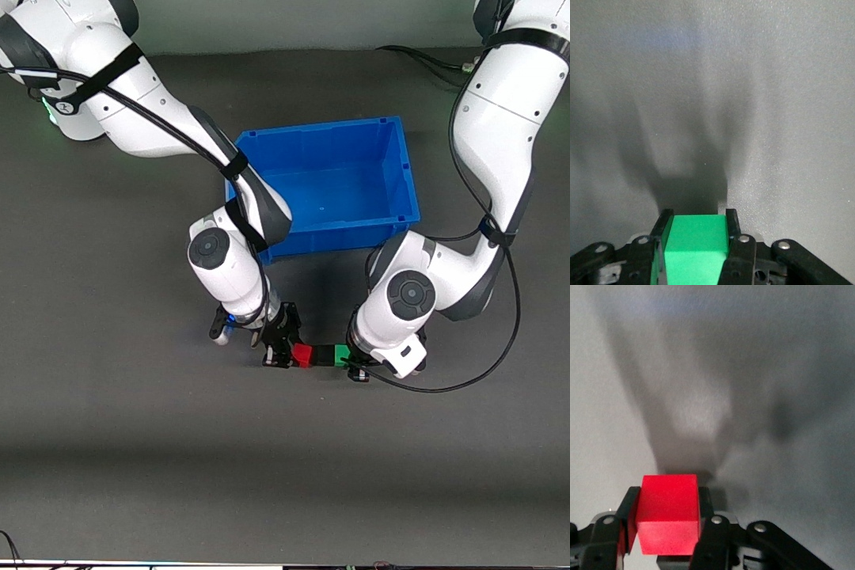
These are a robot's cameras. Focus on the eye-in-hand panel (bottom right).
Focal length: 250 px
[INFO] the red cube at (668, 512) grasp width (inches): 1.4
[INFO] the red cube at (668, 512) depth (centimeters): 13.2
